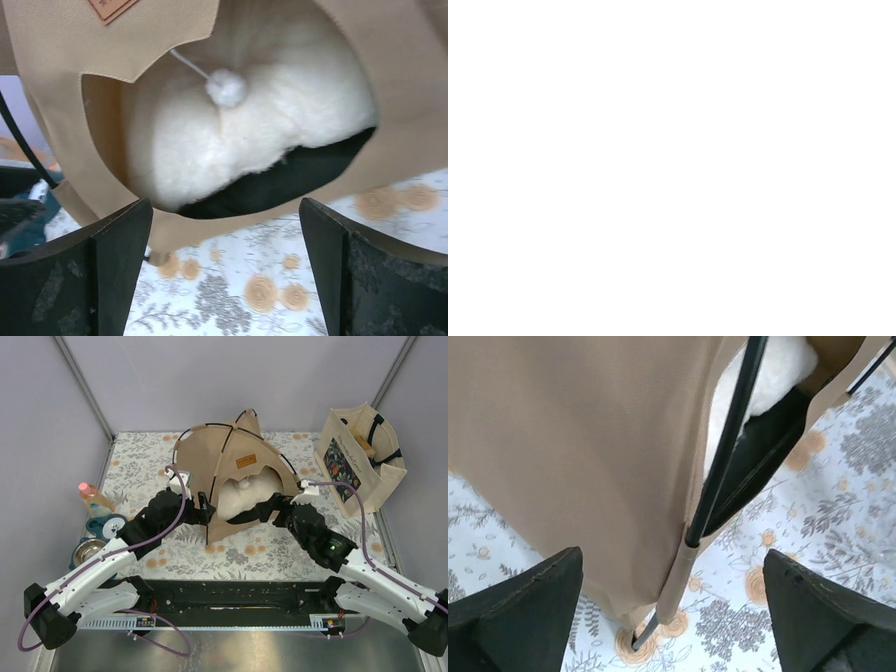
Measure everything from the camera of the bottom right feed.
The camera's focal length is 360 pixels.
1. Distance, the spot at pixel (487, 519) to the spot at pixel (553, 577), in mm? Answer in JSON.
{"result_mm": 242}
2. Say how much deeper the spot at pixel (553, 577) sits than the spot at pixel (483, 646). Measure in mm. Answer in JSON.
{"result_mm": 40}
3. Please report the distance between the lens and the spot at pixel (684, 638). Measure in mm. Answer in JSON.
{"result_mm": 343}
4. How far into the scene is the spot at pixel (487, 519), counting from the camera, in mm? Answer in JSON.
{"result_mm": 319}
5. So how far away from us is the spot at pixel (890, 636) in this picture, in mm? Answer in JSON.
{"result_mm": 60}
6. How far apart are the spot at pixel (884, 369) and the spot at pixel (684, 638) in real space, point to point, in mm? Answer in JSON.
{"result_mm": 499}
7. Camera distance of the spot at pixel (468, 487), in mm? Answer in JSON.
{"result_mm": 321}
